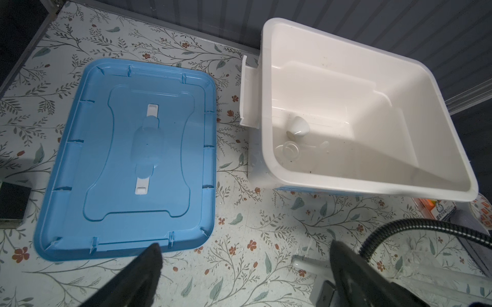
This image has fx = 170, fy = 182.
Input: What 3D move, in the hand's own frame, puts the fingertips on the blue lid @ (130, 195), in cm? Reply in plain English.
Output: Using the gripper's own axes, the move from the fingertips to the blue lid @ (130, 195) is 18.9 centimeters left, 9.9 centimeters down and 16.7 centimeters forward.
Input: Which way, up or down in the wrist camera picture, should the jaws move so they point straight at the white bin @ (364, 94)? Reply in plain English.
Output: To line up on the white bin, the camera view shows the gripper should go up.
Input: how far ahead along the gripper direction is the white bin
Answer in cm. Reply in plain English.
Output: Depth-wise, along the approach, the white bin lies in front of the fingers by 32.5 centimeters.
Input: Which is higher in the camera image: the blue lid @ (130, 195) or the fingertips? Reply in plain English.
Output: The blue lid @ (130, 195) is higher in the camera image.
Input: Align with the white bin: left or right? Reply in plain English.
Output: In this image, the white bin sits on the gripper's right.
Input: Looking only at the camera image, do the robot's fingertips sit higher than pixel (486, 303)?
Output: Yes.
